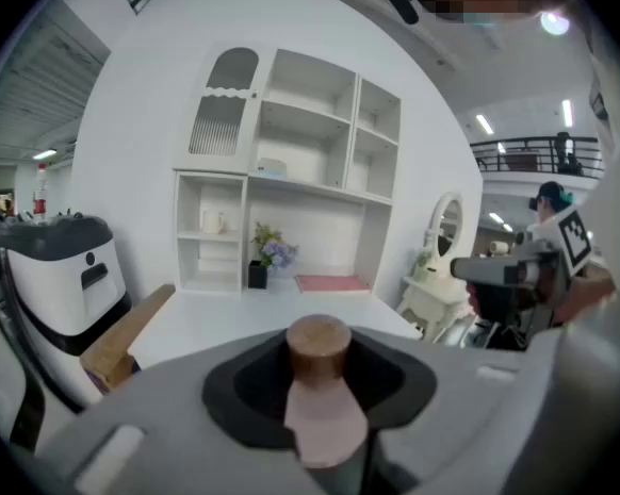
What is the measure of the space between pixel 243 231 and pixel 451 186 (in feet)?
6.629

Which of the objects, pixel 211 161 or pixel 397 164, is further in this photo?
pixel 397 164

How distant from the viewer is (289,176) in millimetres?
857

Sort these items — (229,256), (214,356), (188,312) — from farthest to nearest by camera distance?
1. (229,256)
2. (188,312)
3. (214,356)

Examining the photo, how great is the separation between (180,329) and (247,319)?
245mm

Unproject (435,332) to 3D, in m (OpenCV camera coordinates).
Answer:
(1.037, 0.701, 1.035)

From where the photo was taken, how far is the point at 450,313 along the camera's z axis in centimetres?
98.5

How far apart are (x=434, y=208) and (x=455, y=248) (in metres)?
0.654

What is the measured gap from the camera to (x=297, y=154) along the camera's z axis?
0.839 metres

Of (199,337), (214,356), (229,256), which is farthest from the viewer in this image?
(229,256)

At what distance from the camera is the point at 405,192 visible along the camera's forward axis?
3.696 ft

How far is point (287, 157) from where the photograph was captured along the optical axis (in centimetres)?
82.5

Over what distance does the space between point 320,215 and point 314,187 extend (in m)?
0.289

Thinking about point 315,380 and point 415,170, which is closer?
point 315,380

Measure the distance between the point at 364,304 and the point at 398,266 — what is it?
0.721 metres

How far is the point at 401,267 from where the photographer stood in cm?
133.2

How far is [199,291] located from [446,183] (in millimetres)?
2209

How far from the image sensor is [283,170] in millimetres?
696

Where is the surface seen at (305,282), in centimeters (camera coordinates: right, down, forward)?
(-2.8, 20.6, 92.3)

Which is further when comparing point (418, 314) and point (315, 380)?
point (418, 314)

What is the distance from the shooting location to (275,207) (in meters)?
0.891

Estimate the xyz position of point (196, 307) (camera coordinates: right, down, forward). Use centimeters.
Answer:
(-46.2, 24.2, 55.1)

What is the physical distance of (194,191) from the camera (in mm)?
668
